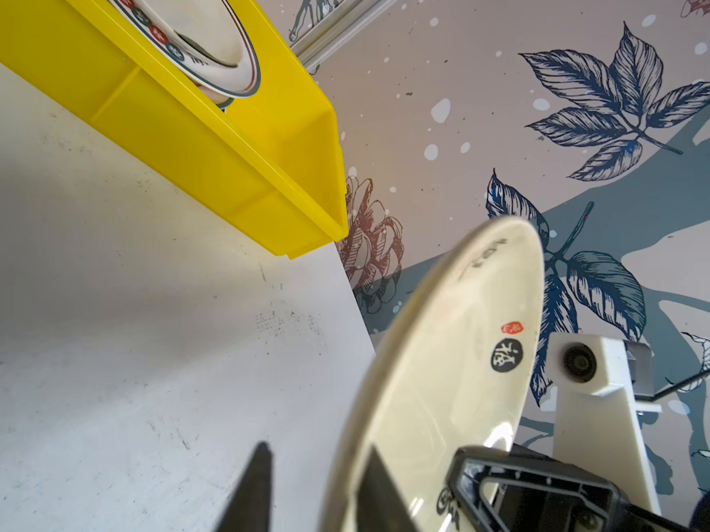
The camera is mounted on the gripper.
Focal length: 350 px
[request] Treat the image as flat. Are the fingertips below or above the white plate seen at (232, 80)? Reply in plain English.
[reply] The fingertips appear below the white plate seen at (232, 80) in the image.
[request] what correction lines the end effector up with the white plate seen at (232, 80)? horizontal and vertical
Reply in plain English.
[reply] Translate 7.7 cm left and 7.9 cm up.
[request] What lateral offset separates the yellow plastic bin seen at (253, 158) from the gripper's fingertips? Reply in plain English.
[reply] Maybe 5.1 cm left.
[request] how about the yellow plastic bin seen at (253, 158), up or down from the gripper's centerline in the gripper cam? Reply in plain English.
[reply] Camera frame says up.
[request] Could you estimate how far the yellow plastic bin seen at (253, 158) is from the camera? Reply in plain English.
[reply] Looks like 30.8 cm.
